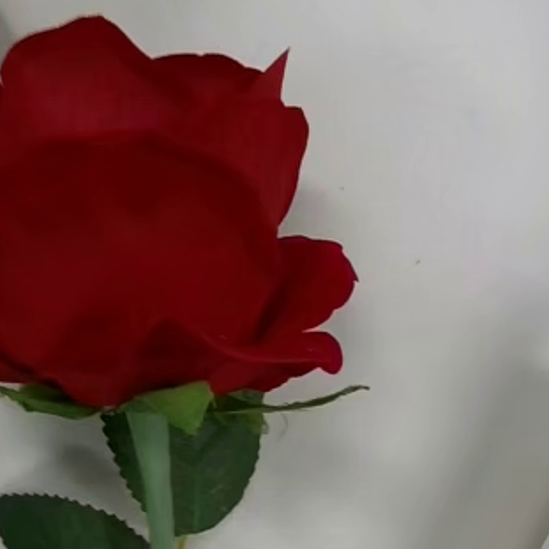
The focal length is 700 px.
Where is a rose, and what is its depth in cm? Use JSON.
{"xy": [97, 216], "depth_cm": 10.6}
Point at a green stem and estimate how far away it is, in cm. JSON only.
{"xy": [150, 435], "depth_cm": 14.3}
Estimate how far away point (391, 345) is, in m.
0.177
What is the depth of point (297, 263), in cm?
13.2
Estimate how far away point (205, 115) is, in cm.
10.8
